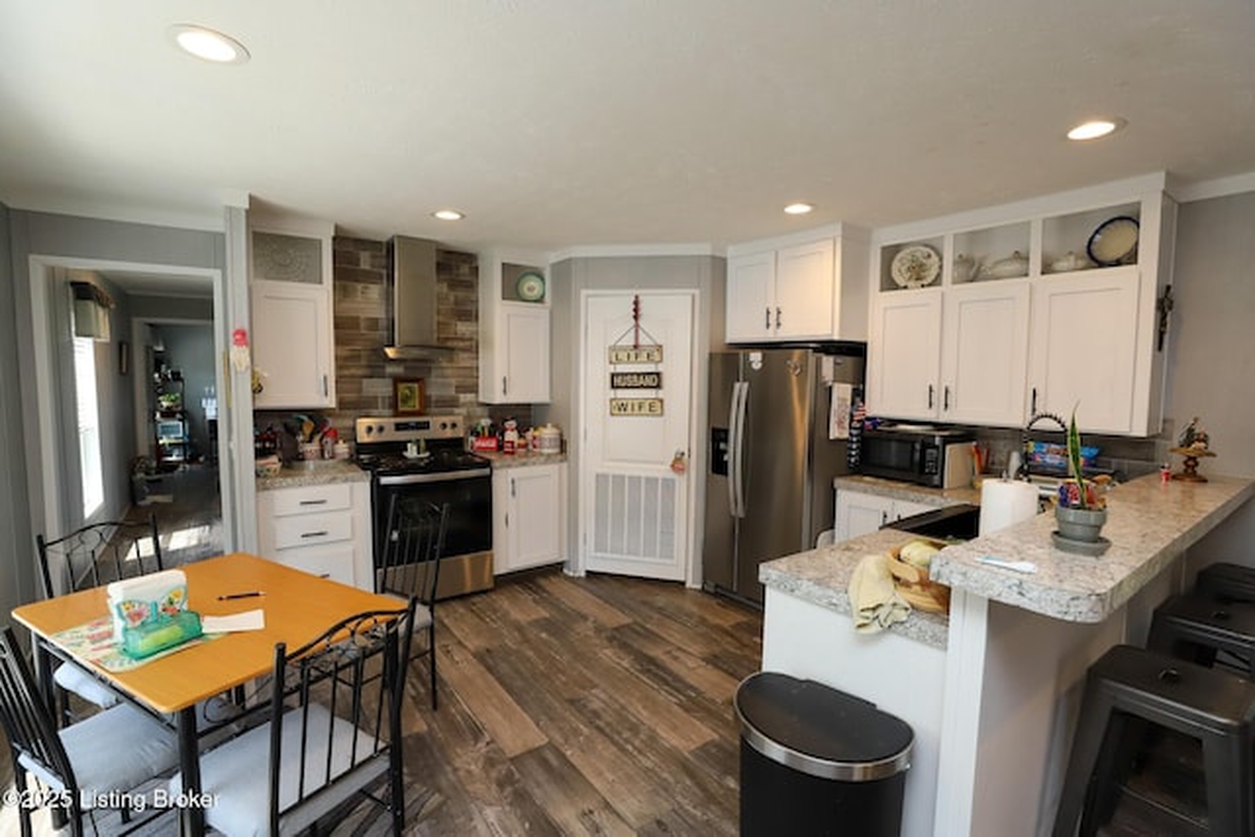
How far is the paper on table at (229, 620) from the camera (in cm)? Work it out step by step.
Edges: (201, 627), (264, 619)
True size ~ 19.2 cm
Size in the image = sqrt((264 - 201)**2 + (627 - 619)**2) = 64 px
Focal length ~ 590 px
Distance from the camera = focal length * true size / size in the image = 590 * 19.2 / 64 = 177.0 cm
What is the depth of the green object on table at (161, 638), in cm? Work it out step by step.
Edges: (120, 650), (200, 620)
True size ~ 23.1 cm
Size in the image = sqrt((200 - 120)**2 + (650 - 620)**2) = 85 px
Distance from the camera = focal length * true size / size in the image = 590 * 23.1 / 85 = 160.3 cm
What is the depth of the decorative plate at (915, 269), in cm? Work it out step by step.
Edges: (889, 266), (941, 266)
True size ~ 30.0 cm
Size in the image = 941 - 889 = 52 px
Distance from the camera = focal length * true size / size in the image = 590 * 30.0 / 52 = 340.4 cm
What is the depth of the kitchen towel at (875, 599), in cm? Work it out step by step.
Edges: (860, 559), (889, 628)
True size ~ 18.3 cm
Size in the image = sqrt((889 - 860)**2 + (628 - 559)**2) = 75 px
Distance from the camera = focal length * true size / size in the image = 590 * 18.3 / 75 = 144.0 cm
